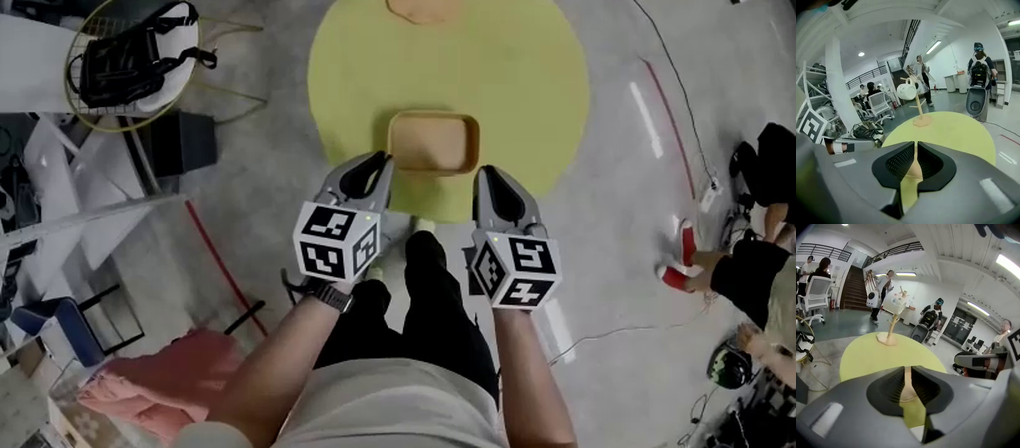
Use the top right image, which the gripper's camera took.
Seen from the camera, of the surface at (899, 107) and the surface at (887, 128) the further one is the surface at (899, 107).
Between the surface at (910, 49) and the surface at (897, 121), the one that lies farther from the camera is the surface at (910, 49).
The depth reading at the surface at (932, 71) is 349 centimetres.
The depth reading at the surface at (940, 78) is 310 centimetres.
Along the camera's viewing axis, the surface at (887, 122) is 181 centimetres out.
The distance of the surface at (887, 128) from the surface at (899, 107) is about 161 centimetres.
